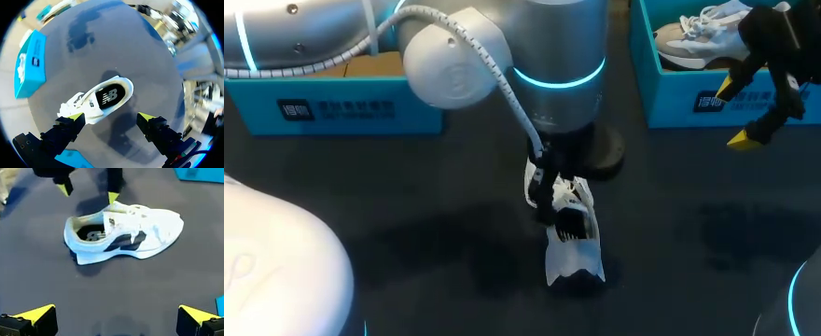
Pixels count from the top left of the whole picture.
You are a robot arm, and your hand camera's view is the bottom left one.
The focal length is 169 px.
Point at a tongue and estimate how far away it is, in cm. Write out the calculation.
Location: (114, 219)
Endpoints: (103, 223), (125, 223)
Apparent size = 125 - 103 = 22 px
Actual size ≈ 4.6 cm
Distance from the camera = focal length * actual size / apparent size = 169 * 4.6 / 22 = 35.3 cm
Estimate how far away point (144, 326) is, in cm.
34.6
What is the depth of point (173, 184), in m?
0.528
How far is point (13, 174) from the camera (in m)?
1.754
